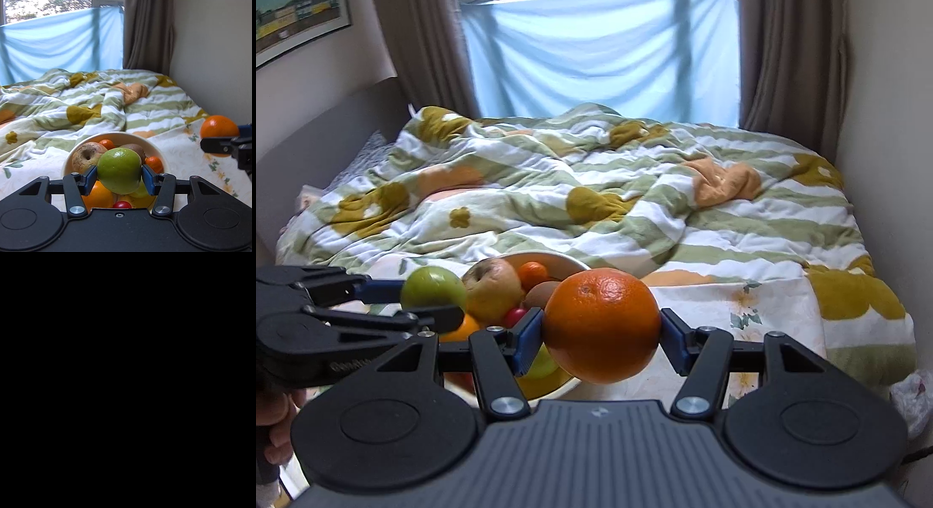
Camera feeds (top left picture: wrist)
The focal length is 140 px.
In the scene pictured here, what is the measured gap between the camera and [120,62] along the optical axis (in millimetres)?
1407

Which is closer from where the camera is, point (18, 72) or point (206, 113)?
point (206, 113)

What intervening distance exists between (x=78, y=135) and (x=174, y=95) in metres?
0.628

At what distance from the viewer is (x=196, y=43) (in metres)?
0.848

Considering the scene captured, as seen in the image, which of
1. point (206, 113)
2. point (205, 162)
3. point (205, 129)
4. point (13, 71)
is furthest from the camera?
point (13, 71)

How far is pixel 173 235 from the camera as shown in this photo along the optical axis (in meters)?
0.043

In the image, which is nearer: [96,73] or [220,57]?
[220,57]

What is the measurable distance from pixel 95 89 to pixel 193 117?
1.957ft

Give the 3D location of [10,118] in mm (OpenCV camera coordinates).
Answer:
(-630, -53, 604)

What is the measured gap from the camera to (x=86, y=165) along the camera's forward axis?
0.211m

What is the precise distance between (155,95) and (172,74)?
55.0 centimetres

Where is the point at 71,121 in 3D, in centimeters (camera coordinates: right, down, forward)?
(-24.7, -2.1, 62.4)

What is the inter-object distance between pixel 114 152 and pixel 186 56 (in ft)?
3.811

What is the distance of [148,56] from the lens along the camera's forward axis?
1.262 meters

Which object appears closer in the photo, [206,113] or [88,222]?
[88,222]

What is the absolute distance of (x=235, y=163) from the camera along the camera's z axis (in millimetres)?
289

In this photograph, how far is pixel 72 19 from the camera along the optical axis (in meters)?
0.962

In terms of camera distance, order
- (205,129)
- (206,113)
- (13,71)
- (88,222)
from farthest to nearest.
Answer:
(13,71) → (206,113) → (205,129) → (88,222)

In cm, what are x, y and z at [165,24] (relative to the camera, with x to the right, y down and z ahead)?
(35.9, -91.5, 103.0)

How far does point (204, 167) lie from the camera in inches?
11.53

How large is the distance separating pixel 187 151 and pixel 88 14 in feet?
4.389

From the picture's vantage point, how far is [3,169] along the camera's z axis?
24.1 centimetres

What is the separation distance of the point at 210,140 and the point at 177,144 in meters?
0.213
